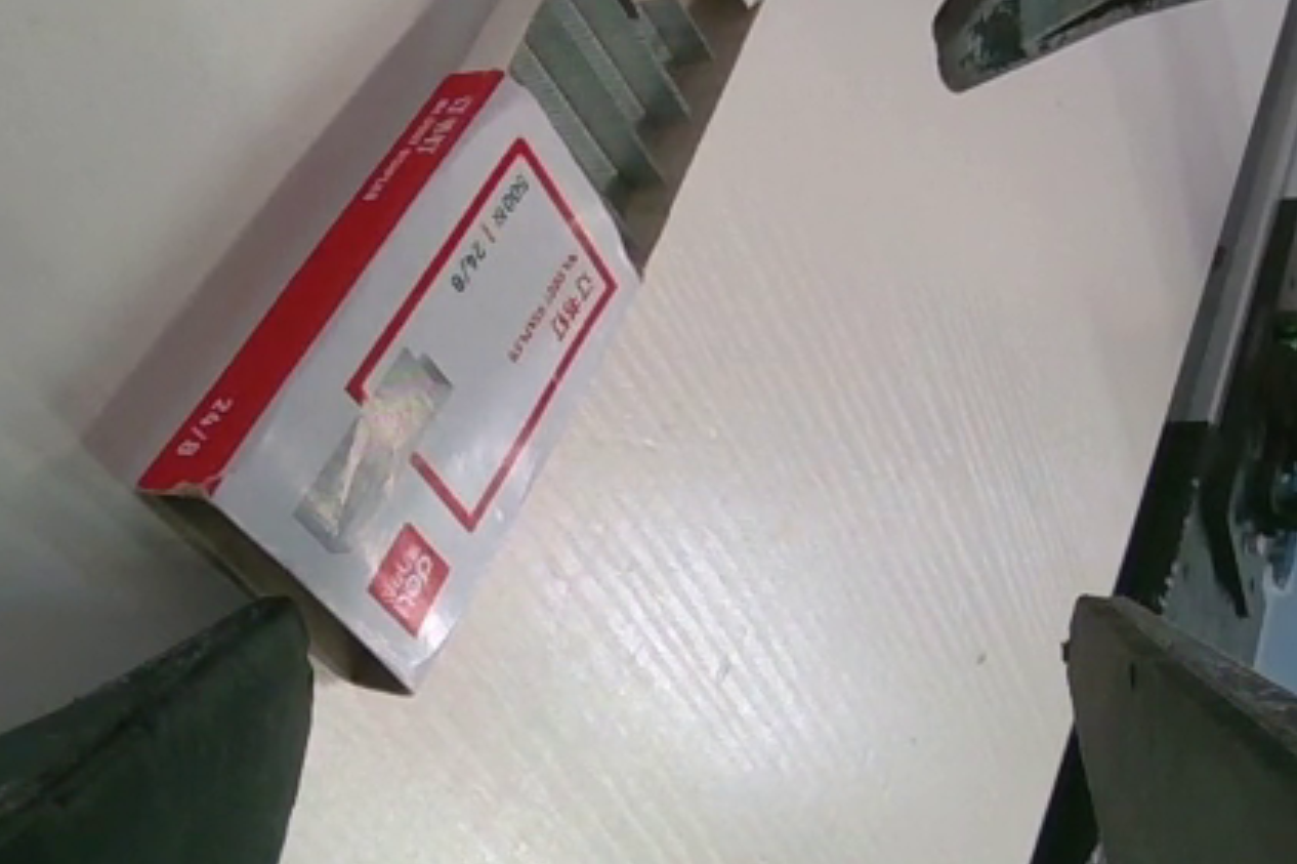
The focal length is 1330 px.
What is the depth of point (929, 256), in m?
0.298
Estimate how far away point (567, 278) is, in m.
0.175
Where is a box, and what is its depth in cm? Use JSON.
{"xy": [345, 465], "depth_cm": 14.5}
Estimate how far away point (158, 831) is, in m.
0.107
